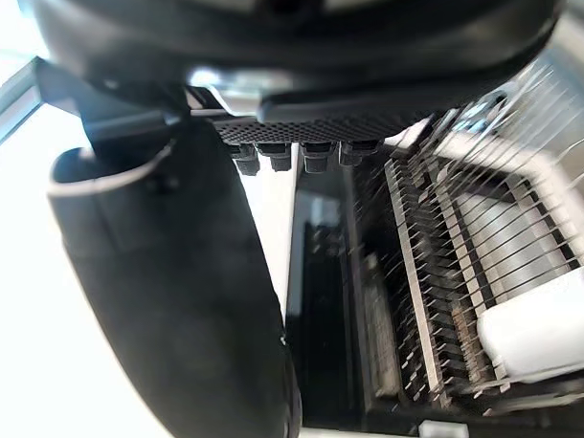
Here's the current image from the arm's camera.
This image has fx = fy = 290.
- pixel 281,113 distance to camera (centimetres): 5.8
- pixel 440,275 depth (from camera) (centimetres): 47.0
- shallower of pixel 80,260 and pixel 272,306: pixel 80,260
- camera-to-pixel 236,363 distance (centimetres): 6.3
